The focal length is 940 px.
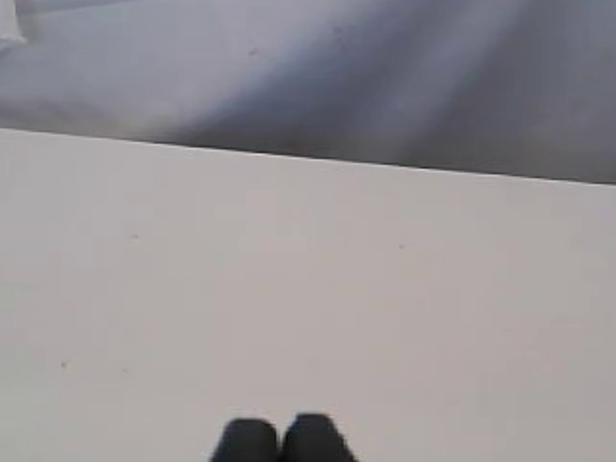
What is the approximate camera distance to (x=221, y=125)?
87.1cm

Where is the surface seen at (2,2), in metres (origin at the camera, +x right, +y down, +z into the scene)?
(-0.261, -0.195, 0.810)

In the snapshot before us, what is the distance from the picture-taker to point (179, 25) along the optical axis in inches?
33.04

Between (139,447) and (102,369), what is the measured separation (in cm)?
6.0

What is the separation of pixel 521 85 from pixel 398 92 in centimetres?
11.4

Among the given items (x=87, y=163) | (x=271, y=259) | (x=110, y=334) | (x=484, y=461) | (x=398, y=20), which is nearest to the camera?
(x=484, y=461)

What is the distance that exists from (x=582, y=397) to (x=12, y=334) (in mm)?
283

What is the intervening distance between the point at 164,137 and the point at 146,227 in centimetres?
31.3

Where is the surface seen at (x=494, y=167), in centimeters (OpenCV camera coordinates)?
(18.0, -6.1, 92.9)

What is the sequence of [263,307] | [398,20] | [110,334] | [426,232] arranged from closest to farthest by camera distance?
[110,334] → [263,307] → [426,232] → [398,20]

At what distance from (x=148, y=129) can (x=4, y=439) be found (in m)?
0.513

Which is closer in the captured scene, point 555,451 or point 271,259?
point 555,451

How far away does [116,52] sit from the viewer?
2.794 ft

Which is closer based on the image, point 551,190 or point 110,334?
point 110,334

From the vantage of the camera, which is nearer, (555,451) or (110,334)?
(555,451)

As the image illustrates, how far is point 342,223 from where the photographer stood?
608mm

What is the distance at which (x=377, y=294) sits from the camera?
20.94 inches

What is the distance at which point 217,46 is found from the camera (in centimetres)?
84.4

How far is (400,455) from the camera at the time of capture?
412 mm

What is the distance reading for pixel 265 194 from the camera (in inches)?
25.03

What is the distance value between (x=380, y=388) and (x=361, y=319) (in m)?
0.061

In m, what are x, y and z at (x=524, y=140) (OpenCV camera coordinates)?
(0.206, -0.085, 0.914)

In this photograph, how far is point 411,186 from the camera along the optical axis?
66.9cm
